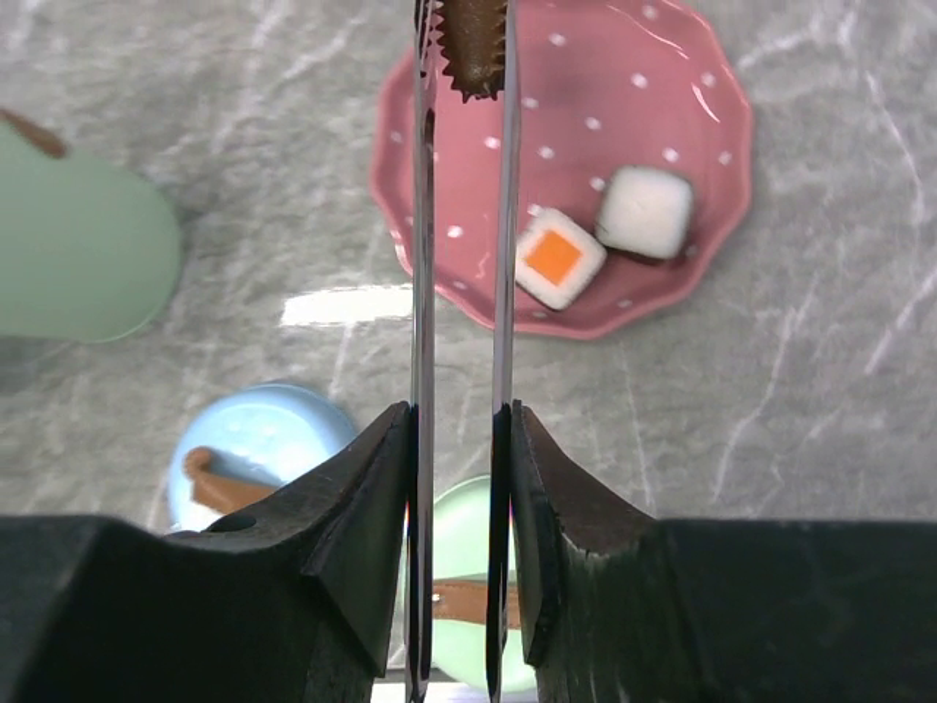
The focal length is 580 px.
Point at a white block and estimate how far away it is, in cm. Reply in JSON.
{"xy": [561, 257], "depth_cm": 28.4}
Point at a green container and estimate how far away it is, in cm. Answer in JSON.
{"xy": [90, 233], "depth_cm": 27.0}
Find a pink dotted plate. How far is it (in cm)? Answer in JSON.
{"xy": [630, 84], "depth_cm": 30.7}
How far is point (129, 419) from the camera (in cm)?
33.8
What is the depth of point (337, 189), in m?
0.331
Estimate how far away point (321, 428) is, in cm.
30.5
